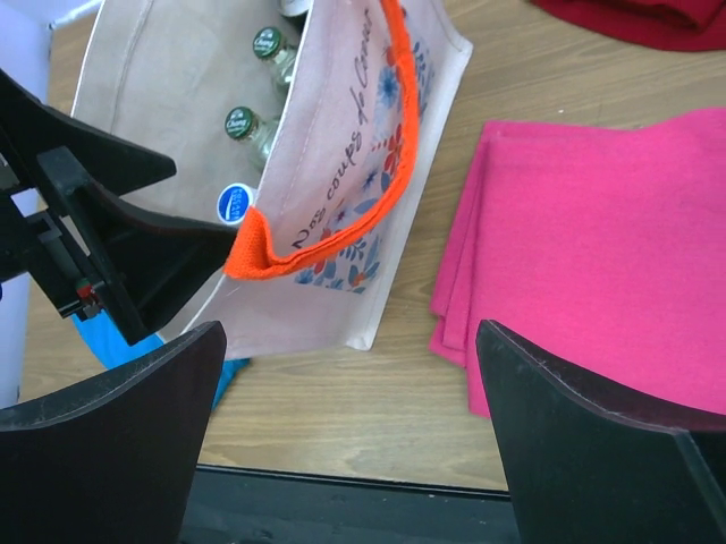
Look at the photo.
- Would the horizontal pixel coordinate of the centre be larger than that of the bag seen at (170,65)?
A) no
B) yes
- B
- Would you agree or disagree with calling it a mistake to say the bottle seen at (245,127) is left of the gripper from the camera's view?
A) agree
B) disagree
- B
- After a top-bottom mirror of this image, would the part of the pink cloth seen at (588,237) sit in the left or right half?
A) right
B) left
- A
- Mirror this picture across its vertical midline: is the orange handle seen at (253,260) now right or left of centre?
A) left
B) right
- B
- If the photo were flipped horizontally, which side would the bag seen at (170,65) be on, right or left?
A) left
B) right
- B
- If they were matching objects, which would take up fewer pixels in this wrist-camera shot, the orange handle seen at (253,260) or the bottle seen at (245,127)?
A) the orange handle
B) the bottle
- B
